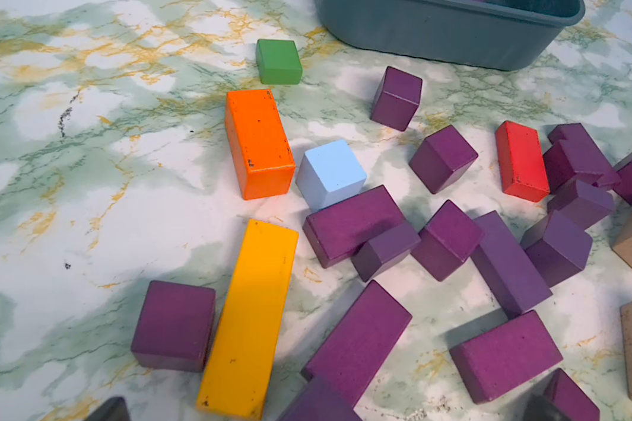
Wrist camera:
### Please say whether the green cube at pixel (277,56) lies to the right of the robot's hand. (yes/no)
No

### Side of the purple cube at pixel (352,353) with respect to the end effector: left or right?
To reach the purple cube at pixel (352,353), the hand has to go right.

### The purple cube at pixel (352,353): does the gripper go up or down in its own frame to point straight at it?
In the end effector's frame, pointing straight at the purple cube at pixel (352,353) requires the gripper to move down.

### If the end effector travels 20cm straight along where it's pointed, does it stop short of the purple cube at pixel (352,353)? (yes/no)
No

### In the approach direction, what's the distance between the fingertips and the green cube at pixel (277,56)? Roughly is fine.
Looking down the gripper's axis, the fingertips are behind the green cube at pixel (277,56) by 25cm.

